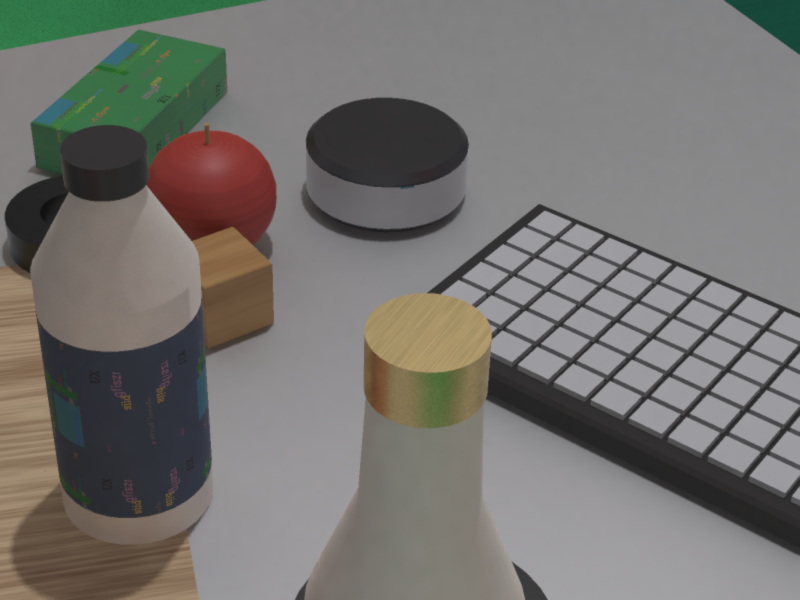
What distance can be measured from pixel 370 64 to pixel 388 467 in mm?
596

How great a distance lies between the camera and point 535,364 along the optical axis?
0.70 metres

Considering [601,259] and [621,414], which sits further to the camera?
[601,259]

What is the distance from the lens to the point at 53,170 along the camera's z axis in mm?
839

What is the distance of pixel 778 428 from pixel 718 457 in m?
0.03

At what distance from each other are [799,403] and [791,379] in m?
0.01

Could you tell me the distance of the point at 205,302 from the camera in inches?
27.89

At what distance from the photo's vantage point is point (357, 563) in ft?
1.30

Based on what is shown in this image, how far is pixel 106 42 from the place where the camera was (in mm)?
958

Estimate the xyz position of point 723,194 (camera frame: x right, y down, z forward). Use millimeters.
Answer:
(174, -57, 842)

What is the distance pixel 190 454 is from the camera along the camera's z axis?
2.011ft

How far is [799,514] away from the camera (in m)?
0.63

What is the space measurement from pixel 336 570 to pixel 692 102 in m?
0.58

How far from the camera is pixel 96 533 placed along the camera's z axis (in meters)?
0.62

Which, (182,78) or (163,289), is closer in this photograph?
(163,289)

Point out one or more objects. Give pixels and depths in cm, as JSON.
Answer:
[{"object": "block", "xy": [233, 286], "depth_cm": 71.3}, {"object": "can", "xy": [386, 164], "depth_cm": 79.1}]

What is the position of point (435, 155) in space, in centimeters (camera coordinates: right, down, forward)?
(1.8, -7.4, 79.9)

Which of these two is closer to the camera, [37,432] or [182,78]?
[37,432]
